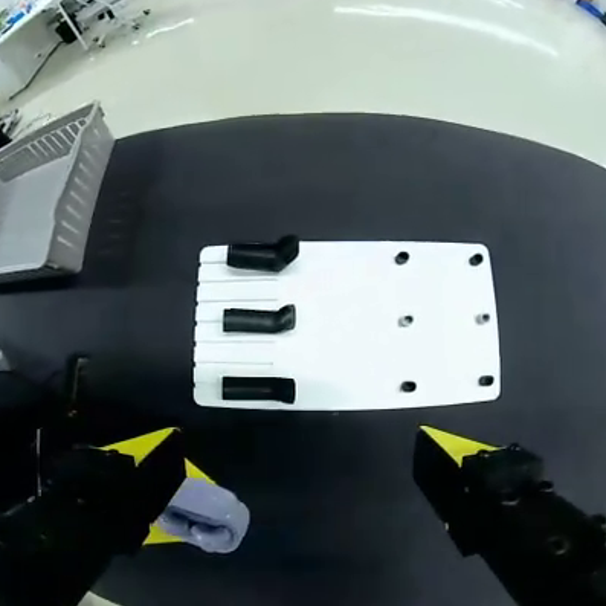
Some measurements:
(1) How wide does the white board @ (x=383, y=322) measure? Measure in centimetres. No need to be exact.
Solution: 16 centimetres
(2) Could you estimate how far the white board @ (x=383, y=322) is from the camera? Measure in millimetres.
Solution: 292 millimetres
